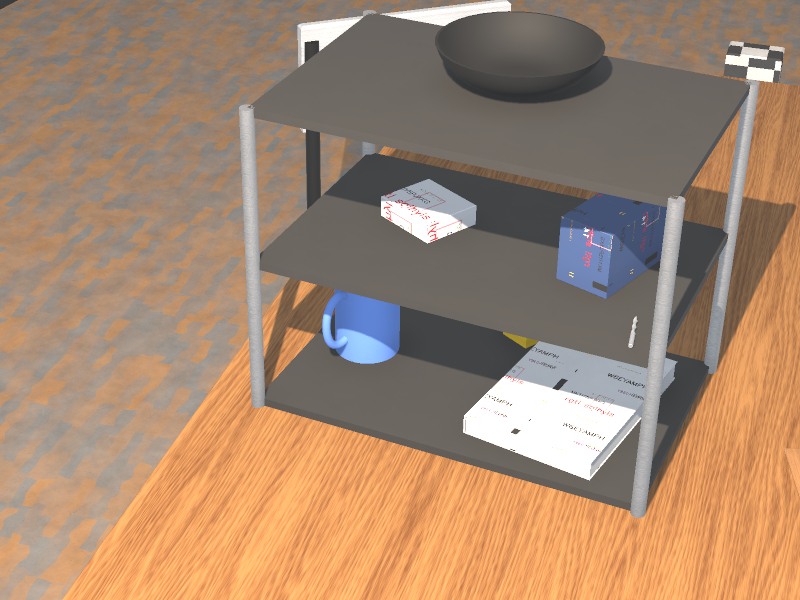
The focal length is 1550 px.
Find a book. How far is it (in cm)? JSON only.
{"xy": [563, 407], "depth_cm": 177.7}
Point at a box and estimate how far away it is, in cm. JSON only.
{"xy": [609, 243], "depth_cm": 163.5}
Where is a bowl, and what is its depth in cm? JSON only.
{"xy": [519, 52], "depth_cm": 174.0}
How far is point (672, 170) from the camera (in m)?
1.522
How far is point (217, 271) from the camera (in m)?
3.748
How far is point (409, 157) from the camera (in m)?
2.389
